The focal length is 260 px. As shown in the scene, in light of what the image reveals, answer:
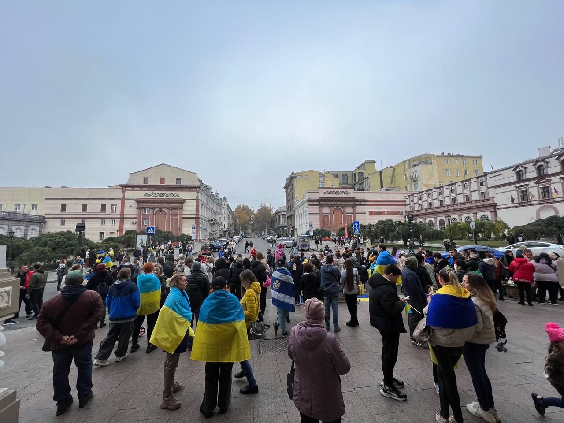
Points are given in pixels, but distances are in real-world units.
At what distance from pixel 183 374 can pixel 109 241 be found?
110 ft

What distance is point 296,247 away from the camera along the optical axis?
3928 centimetres

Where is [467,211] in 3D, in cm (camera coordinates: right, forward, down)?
(3369, 4644, -4)

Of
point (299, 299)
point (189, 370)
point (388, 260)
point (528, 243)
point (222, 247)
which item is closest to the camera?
point (189, 370)

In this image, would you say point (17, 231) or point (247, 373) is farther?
point (17, 231)

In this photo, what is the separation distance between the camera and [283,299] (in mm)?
6090

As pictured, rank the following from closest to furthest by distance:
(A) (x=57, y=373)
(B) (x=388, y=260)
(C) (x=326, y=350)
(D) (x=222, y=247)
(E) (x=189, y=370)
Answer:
1. (C) (x=326, y=350)
2. (A) (x=57, y=373)
3. (E) (x=189, y=370)
4. (B) (x=388, y=260)
5. (D) (x=222, y=247)

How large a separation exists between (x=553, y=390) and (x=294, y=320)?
5.28m

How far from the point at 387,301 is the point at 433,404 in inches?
58.2

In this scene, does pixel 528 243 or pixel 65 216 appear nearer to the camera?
pixel 528 243

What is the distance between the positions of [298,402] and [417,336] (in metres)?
1.84

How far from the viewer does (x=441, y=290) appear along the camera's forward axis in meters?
3.37

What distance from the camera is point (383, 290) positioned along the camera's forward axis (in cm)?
393

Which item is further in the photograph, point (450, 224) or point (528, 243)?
point (450, 224)

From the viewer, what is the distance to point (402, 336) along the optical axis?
20.4 feet

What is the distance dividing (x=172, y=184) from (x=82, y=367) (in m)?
59.1

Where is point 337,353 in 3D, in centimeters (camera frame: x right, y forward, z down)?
(54, 246, 136)

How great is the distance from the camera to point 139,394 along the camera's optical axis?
4.04m

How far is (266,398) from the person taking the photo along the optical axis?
3.86 m

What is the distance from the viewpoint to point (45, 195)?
55656 millimetres

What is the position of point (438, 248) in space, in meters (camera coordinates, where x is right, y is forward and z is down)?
(18.29, 29.83, 4.30)

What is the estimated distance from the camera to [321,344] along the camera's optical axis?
2473 mm

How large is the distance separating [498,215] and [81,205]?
80.6 meters
